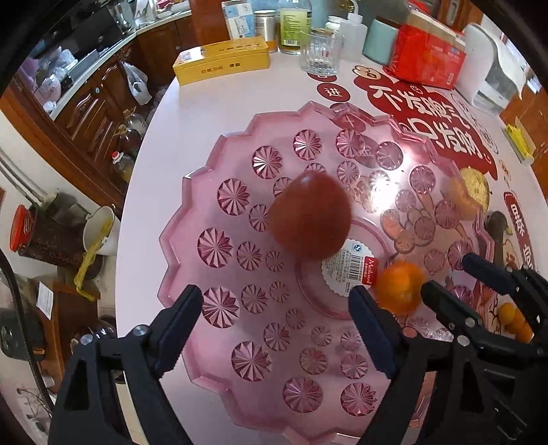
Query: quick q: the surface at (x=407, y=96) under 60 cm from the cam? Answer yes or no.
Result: Yes
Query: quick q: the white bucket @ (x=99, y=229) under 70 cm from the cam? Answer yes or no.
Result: No
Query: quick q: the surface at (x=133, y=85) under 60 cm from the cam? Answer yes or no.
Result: No
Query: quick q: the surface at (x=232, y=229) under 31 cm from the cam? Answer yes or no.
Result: Yes
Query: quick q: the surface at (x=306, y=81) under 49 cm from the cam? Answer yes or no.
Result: Yes
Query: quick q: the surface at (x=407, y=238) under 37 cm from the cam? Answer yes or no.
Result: Yes
